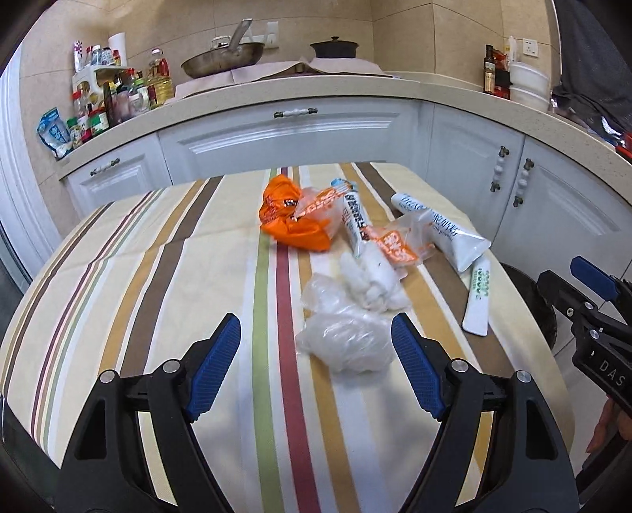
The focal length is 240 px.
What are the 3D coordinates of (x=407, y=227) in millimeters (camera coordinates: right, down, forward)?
(81, -25, 206)

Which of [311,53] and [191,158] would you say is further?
[311,53]

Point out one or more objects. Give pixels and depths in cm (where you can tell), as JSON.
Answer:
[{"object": "white tube", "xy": [439, 233], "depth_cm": 22.7}, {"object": "narrow packet", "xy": [354, 219], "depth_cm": 22.7}, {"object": "slim sachet", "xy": [479, 302], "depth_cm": 17.1}, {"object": "clear wrapper", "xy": [344, 336]}, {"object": "striped cloth", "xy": [166, 253], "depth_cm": 25.8}, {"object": "orange bag", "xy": [292, 221], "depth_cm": 22.5}]

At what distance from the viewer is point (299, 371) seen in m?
0.151

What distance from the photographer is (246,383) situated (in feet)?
0.472

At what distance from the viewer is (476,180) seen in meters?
0.525

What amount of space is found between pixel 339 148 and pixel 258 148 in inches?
9.46

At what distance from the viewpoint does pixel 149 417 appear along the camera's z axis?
0.115 metres

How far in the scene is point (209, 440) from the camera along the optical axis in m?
0.110

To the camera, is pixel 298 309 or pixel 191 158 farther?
pixel 191 158

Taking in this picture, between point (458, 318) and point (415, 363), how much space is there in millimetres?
116

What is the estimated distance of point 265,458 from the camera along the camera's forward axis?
10.4 cm

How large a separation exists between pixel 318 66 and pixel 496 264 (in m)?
0.782

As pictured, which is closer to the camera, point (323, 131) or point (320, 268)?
point (320, 268)

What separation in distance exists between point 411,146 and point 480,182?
30.2 cm

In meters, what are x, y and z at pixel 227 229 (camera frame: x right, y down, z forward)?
(-0.110, -0.031, 0.286)

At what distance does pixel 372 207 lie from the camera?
305 millimetres

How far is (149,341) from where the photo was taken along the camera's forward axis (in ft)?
0.543
